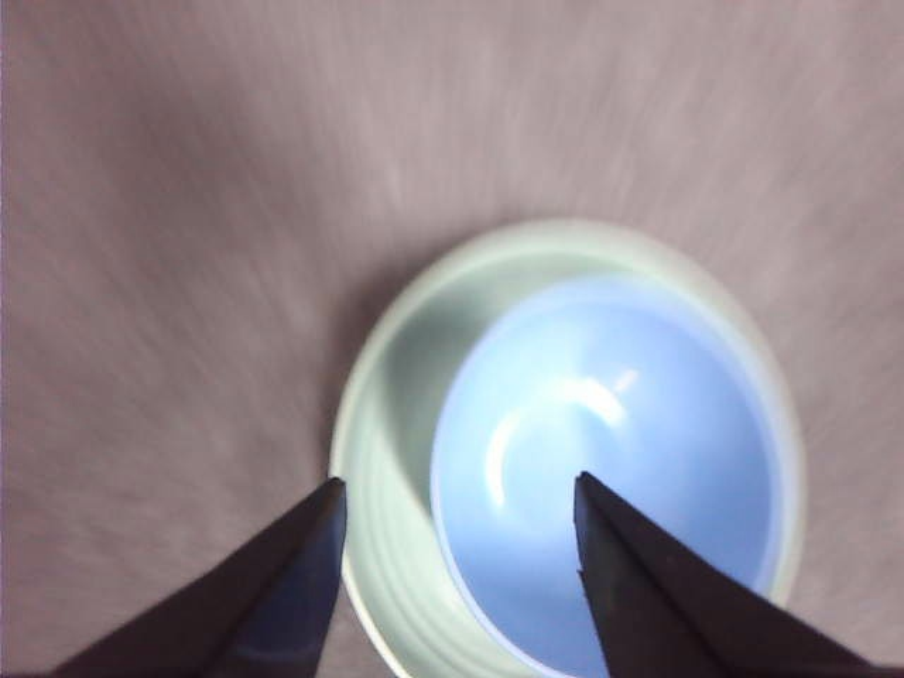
How far forward along the gripper's axis does the blue bowl at (603, 377) sit relative to the gripper's fingertips? No need to be exact.

16 cm

Is the pointing axis of your fingers within 4 cm of the blue bowl at (603, 377)? Yes or no?

no

